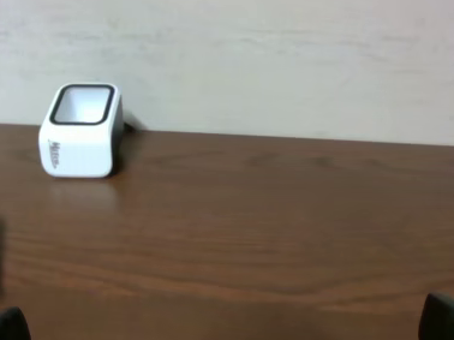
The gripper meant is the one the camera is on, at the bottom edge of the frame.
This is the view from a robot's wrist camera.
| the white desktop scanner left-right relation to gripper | Left. |
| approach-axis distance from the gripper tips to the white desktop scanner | 0.380 metres. |
